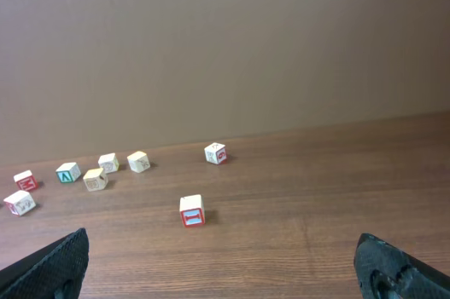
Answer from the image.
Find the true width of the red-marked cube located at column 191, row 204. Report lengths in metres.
About 0.032 m across.

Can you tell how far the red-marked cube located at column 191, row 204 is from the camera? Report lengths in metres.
It's 0.384 m away.

